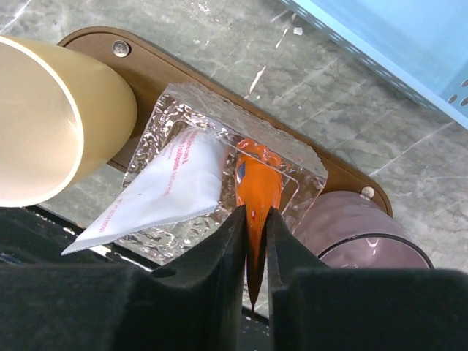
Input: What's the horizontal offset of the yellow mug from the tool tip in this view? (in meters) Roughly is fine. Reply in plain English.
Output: For the yellow mug: 0.15m to the left.
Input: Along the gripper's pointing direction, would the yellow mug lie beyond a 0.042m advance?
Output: Yes.
